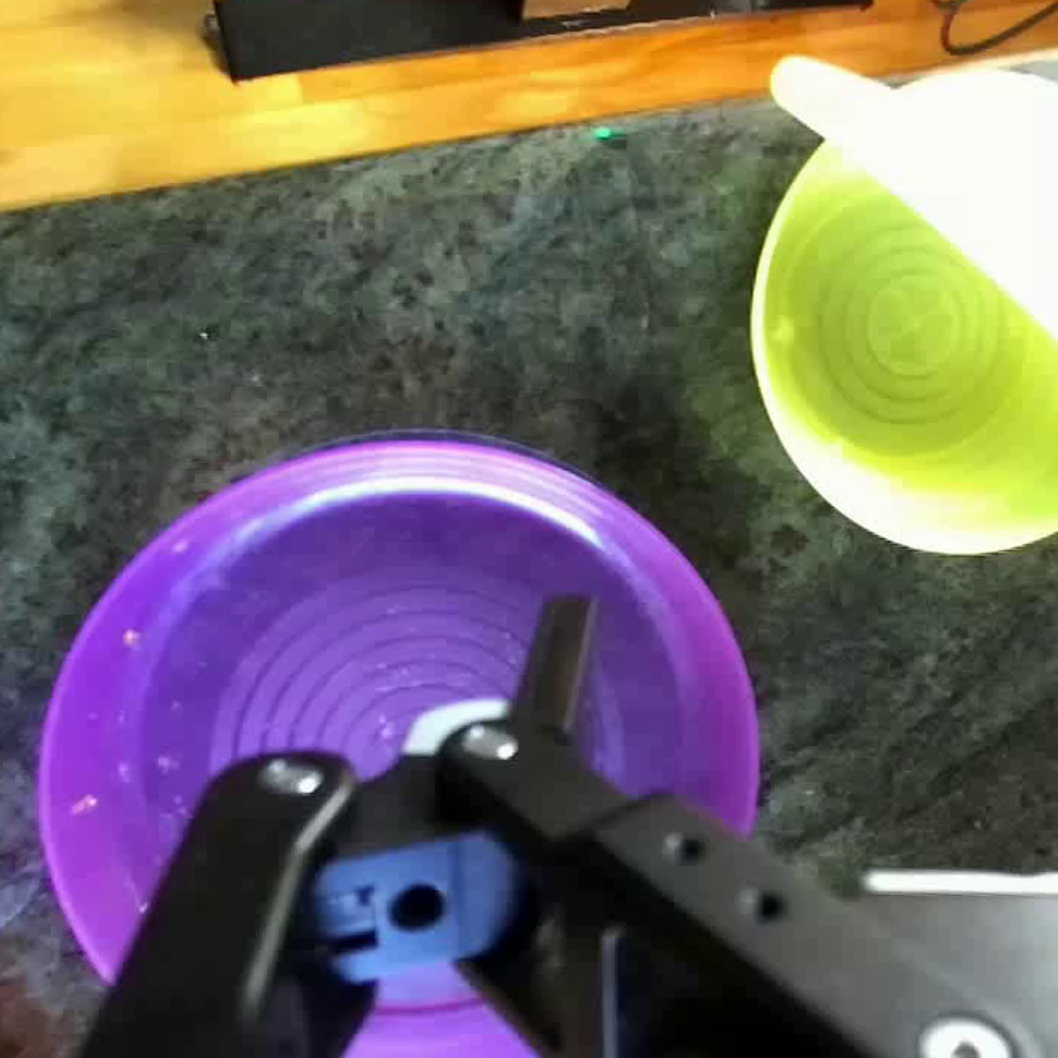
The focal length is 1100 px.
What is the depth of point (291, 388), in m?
0.29
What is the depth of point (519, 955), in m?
0.11
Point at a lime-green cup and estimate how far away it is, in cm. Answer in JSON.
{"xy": [956, 438], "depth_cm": 32.7}
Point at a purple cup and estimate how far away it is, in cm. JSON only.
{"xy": [324, 610], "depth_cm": 29.8}
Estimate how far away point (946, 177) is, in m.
0.28
